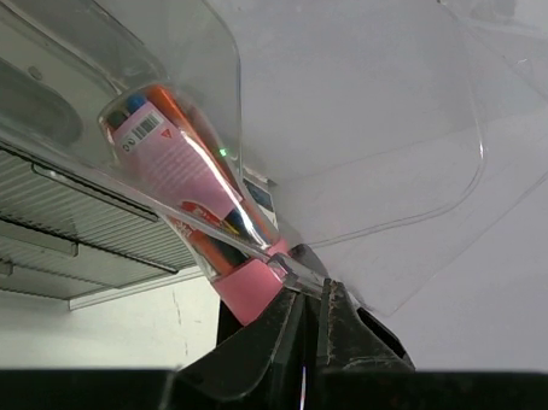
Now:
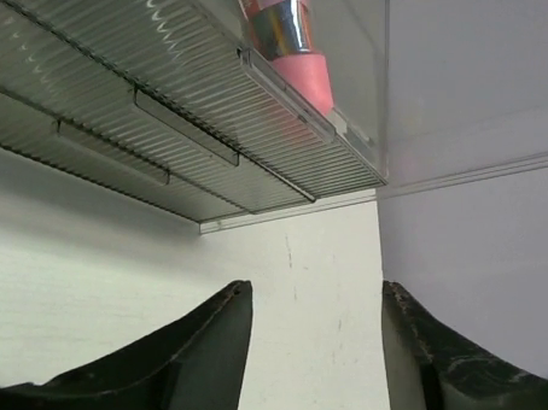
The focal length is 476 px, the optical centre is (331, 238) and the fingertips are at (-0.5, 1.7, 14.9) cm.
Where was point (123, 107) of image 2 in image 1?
out of view
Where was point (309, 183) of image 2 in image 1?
[164, 259]
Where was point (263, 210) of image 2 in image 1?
[128, 284]
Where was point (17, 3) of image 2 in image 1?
out of view
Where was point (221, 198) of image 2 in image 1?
[78, 279]
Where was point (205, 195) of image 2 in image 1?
[60, 278]
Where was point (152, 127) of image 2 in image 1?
out of view
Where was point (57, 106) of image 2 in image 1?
out of view
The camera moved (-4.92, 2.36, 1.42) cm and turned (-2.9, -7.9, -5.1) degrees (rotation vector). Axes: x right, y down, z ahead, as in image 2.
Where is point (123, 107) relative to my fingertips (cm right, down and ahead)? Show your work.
Match in image 1: out of view, so can't triangulate
Estimated depth: about 20.5 cm
Right of the camera = (x - centre x) * depth / focal length = (123 - 331) * 20.5 / 476 = -9.0 cm
Down from the camera = (y - centre y) * depth / focal length = (107 - 238) * 20.5 / 476 = -5.6 cm
Offset = (right, down, depth) - fingertips = (-9.0, -5.6, 20.5) - (-0.5, 1.7, 14.9) = (-8.5, -7.3, 5.6) cm
If I closed now, would that point be between the fingertips? no
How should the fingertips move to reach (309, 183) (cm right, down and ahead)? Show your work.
Match in image 1: (164, 259)
Lens distortion: small
With the camera's turn undone = (164, 259) rotated by (2.9, 7.9, 5.1) degrees = (235, 223)
Parallax in x = 235 - 309 = -74 px
Pixels from centre = 235 - 331 = -96 px
Depth = (focal length * move right - pixels from centre * move ahead) / parallax = (476 * (-4.92) - (-96) * 1.42) / (-74) = (-2341.92 - (-136.32)) / (-74) = -2205.6 / (-74) = 29.8 cm
Right of the camera = (x - centre x) * depth / focal length = (309 - 331) * 29.8 / 476 = -1.4 cm
Down from the camera = (y - centre y) * depth / focal length = (183 - 238) * 29.8 / 476 = -3.4 cm
Offset = (right, down, depth) - fingertips = (-1.4, -3.4, 29.8) - (-0.5, 1.7, 14.9) = (-0.9, -5.1, 14.9) cm
If I closed now, would that point be between the fingertips? no
